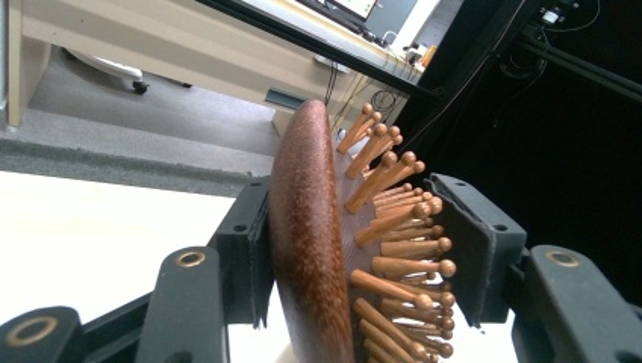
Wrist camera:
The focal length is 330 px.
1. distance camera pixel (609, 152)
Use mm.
998 millimetres.
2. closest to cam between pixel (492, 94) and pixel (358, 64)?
Pixel (358, 64).
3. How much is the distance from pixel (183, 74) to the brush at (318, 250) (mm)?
1320 millimetres.
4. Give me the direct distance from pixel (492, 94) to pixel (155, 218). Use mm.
1345 millimetres.
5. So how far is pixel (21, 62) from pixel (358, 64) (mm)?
1069 millimetres.
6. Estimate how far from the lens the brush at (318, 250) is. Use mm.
68 millimetres.
